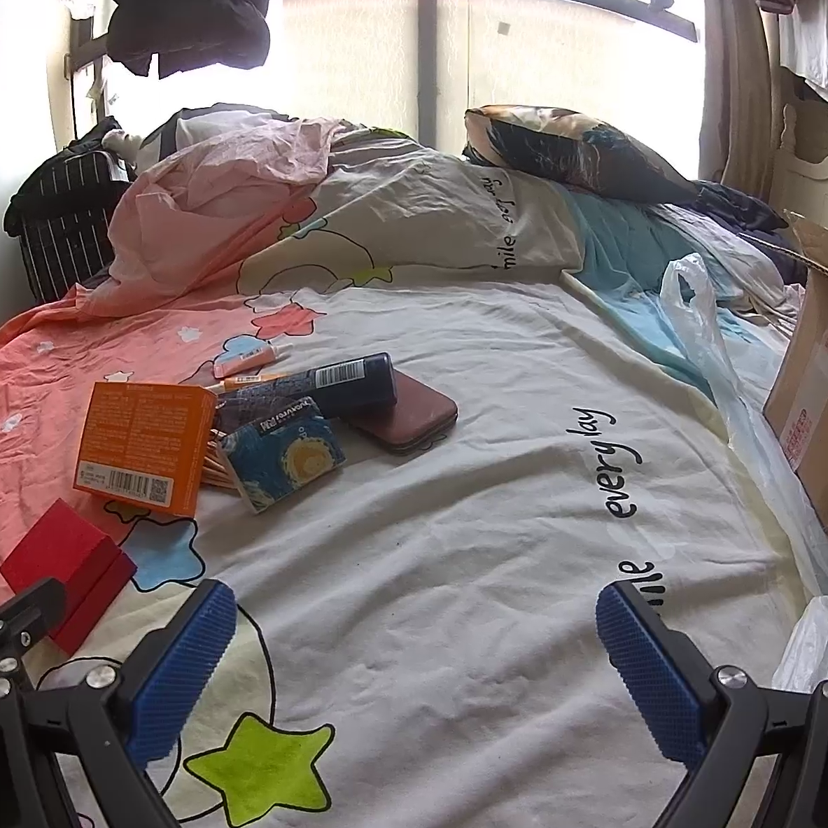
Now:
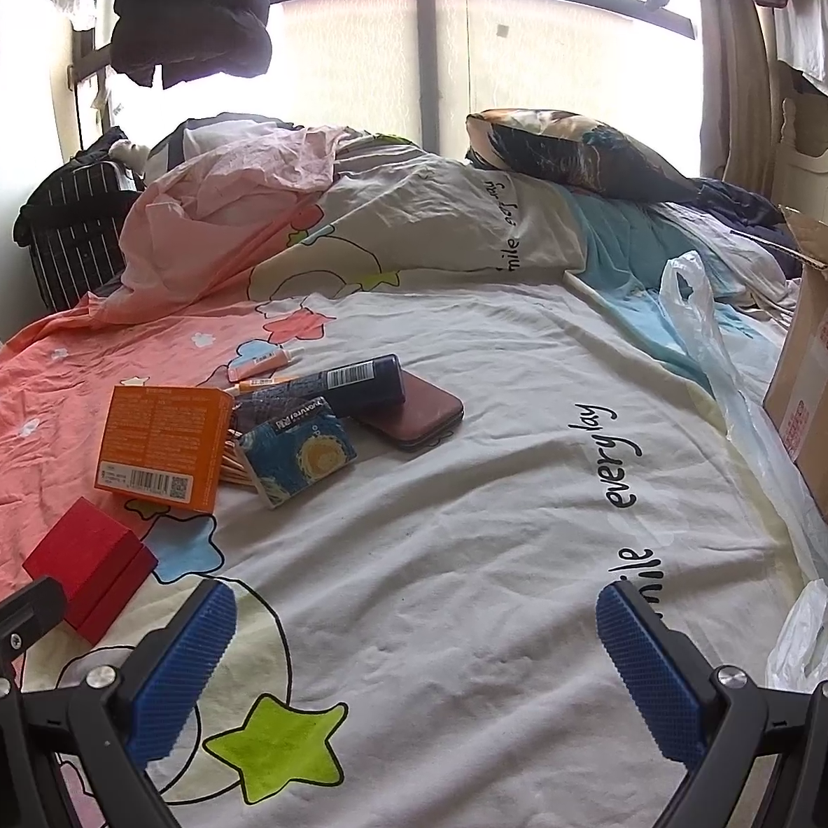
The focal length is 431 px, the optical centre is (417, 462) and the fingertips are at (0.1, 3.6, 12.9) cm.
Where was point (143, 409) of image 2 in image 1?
[123, 407]
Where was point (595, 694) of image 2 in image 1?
[594, 716]
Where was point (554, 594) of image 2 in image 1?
[552, 610]
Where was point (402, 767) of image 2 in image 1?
[393, 792]
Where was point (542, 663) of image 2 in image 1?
[539, 684]
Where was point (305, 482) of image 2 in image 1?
[290, 486]
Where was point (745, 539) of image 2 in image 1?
[747, 551]
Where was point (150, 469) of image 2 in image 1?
[129, 470]
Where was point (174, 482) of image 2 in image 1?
[154, 485]
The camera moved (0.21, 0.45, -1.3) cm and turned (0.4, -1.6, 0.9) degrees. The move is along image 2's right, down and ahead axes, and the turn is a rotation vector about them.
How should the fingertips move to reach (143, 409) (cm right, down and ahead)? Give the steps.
Same point in image 1: (123, 407)
Lens distortion: too large to triangulate
Depth by eye ≈ 24.5 cm
Right of the camera ≈ -18.4 cm
Down from the camera ≈ -3.6 cm
From the fingertips = (right, down, depth) − fingertips = (-18.4, -3.6, 24.5) − (0.1, 3.6, 12.9) = (-18.5, -7.2, 11.6) cm
Would the fingertips close on that exact spot? no
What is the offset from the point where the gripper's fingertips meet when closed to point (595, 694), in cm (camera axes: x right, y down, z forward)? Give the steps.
Same point in image 1: (594, 716)
Lens distortion: too large to triangulate
Depth by eye ≈ 16.0 cm
Right of the camera ≈ 8.0 cm
Down from the camera ≈ 10.3 cm
From the fingertips = (right, down, depth) − fingertips = (8.0, 10.3, 16.0) − (0.1, 3.6, 12.9) = (7.9, 6.7, 3.1) cm
Would the fingertips close on that exact spot? no
